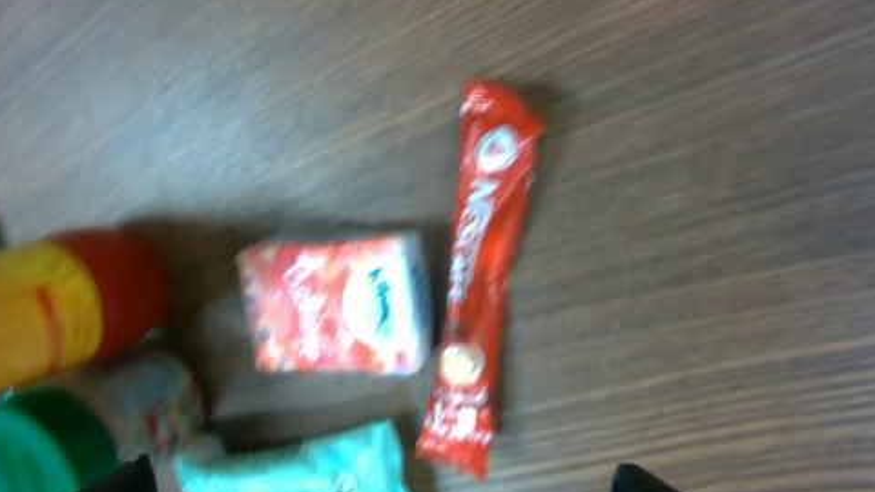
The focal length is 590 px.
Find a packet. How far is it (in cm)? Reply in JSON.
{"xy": [502, 123], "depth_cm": 20.4}
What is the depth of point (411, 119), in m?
0.23
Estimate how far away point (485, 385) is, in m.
0.23
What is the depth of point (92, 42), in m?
0.28
